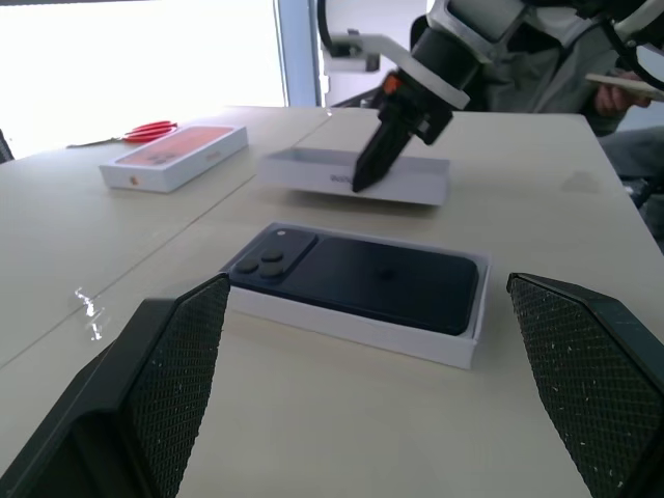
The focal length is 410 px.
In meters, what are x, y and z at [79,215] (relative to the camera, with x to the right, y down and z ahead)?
(-0.255, -0.036, 0.405)

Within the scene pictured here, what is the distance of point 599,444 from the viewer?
6.9 cm

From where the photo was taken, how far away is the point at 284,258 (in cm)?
27.4

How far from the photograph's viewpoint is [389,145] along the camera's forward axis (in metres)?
0.322

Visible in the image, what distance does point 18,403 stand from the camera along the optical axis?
213 mm

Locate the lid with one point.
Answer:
(415,182)

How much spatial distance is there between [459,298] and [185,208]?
0.934 ft

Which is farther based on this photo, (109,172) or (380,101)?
(109,172)

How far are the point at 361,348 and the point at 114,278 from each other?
0.197 metres

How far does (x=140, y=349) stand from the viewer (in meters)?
0.065

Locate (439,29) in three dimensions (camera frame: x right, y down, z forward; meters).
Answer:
(0.072, -0.151, 0.277)

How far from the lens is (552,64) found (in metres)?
0.911

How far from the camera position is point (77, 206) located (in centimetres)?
42.3

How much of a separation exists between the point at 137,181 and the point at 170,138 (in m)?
0.110

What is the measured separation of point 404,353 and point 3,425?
20.8cm

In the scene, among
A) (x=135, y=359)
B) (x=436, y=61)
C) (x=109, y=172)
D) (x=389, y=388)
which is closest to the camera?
(x=135, y=359)

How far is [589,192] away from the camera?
0.391m

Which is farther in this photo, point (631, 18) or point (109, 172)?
point (109, 172)
